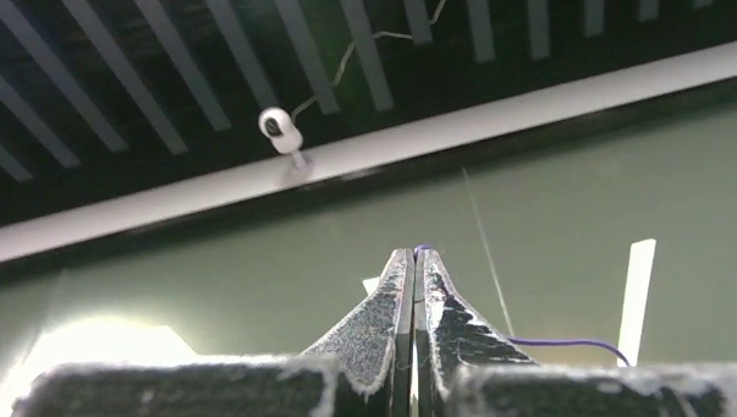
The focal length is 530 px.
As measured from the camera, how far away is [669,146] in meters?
1.082

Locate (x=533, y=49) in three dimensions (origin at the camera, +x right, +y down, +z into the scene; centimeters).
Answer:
(42.1, -40.5, 129.9)

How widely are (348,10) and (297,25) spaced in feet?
0.410

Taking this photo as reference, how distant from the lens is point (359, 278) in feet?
3.339

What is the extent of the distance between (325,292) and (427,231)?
23.6 centimetres

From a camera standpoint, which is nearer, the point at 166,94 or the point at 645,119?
the point at 645,119

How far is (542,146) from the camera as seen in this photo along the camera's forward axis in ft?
3.876

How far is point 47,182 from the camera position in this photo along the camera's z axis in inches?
59.03

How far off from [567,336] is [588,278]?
0.415 feet

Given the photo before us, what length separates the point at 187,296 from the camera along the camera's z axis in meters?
1.095

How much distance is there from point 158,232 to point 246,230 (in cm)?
20.7

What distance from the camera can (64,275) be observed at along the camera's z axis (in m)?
1.246

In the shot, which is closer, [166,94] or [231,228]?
[231,228]

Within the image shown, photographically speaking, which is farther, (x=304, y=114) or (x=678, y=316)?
(x=304, y=114)

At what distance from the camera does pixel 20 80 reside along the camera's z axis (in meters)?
1.388

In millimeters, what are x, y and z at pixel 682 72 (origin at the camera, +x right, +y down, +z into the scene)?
(741, -320, 1162)

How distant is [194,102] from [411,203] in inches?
26.86

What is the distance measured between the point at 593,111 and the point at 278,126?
687 mm

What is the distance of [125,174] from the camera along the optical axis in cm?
145.1

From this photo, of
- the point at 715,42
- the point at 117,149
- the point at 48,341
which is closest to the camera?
the point at 48,341

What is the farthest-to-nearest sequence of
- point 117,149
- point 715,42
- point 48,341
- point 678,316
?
point 117,149 → point 715,42 → point 48,341 → point 678,316

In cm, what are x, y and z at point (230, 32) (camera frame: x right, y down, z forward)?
(-32.0, -41.3, 126.3)

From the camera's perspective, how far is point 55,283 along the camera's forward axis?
4.053 feet
